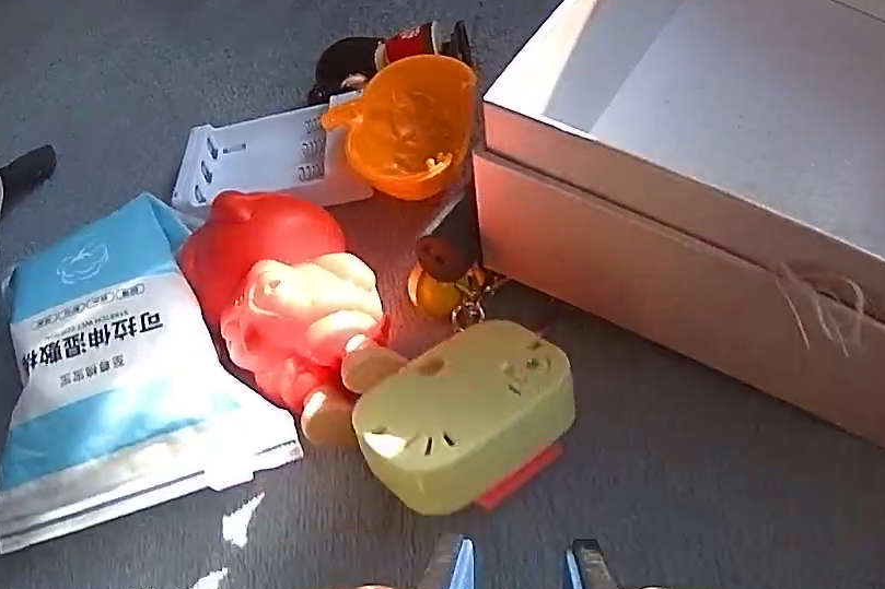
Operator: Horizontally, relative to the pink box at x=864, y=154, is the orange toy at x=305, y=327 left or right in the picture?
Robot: Left
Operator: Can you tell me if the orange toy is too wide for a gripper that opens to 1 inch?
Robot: Yes
